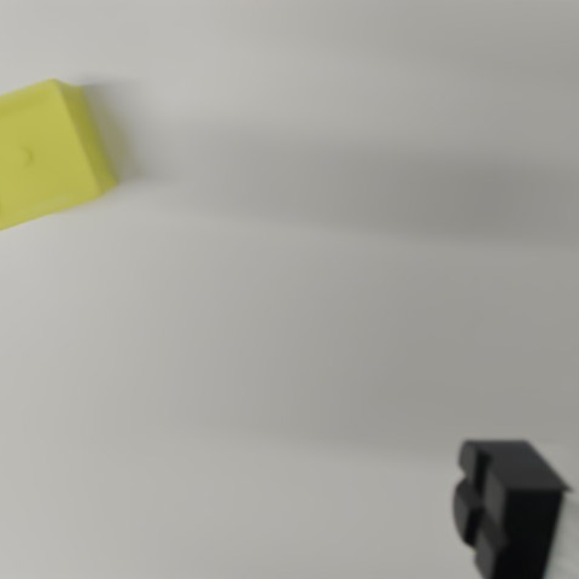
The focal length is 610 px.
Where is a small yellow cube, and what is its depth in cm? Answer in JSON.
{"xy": [29, 150], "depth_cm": 27.9}
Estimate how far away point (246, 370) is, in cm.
36.0
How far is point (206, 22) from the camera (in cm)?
31.4
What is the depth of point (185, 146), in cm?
32.9
